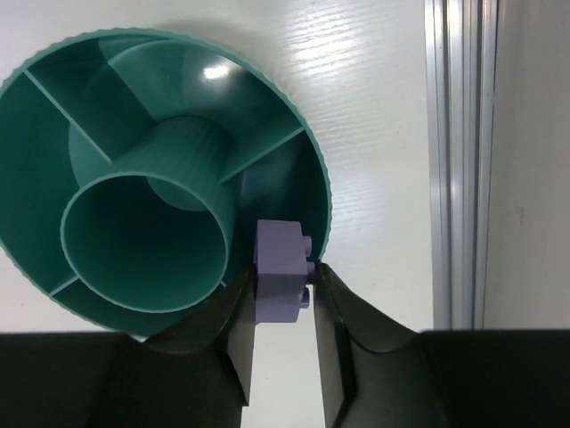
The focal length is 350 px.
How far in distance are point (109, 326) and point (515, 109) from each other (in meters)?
0.304

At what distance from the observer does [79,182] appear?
211mm

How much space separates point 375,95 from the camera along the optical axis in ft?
0.744

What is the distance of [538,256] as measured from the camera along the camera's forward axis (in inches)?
10.53

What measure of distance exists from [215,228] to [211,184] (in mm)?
65

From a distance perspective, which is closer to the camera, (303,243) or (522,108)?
(303,243)

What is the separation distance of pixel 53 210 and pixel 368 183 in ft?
0.645

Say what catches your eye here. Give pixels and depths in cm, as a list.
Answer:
- lavender brick [280, 272]: 13.4 cm
- aluminium rail [459, 160]: 27.2 cm

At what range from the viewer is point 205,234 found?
19.7cm

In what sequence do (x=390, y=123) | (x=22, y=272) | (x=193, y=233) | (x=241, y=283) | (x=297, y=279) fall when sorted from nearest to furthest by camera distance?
1. (x=241, y=283)
2. (x=297, y=279)
3. (x=22, y=272)
4. (x=193, y=233)
5. (x=390, y=123)

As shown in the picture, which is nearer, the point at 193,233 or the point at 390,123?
the point at 193,233

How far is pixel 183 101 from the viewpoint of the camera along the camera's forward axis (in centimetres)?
19.5

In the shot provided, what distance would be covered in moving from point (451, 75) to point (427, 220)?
0.106 m

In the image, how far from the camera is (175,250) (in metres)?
0.184

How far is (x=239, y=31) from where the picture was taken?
0.205m

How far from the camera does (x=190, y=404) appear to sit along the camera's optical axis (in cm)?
5.4

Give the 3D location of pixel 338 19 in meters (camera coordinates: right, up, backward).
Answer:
(0.028, 0.117, -0.205)

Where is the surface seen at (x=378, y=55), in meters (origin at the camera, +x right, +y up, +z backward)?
(0.054, 0.101, -0.216)
